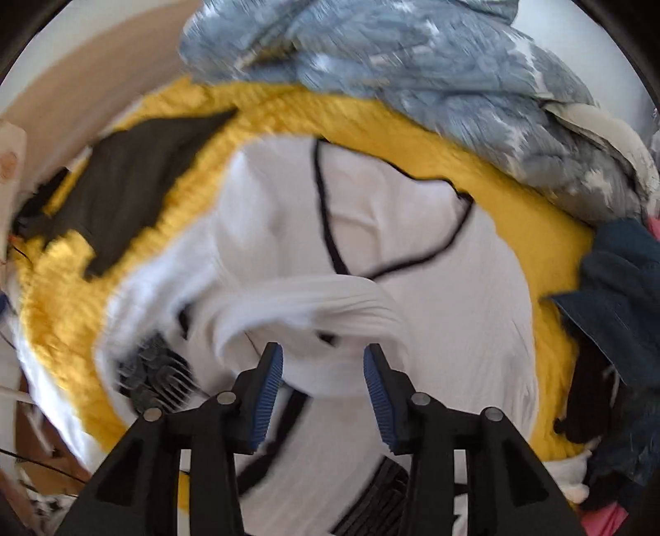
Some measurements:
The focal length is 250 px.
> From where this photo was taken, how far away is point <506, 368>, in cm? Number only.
16.5
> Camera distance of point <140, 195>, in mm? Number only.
250
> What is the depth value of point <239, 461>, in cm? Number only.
13.8
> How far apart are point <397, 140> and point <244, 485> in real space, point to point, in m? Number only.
0.437
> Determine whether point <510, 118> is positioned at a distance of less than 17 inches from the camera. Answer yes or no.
Yes.
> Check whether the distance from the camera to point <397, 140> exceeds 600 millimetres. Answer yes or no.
No.
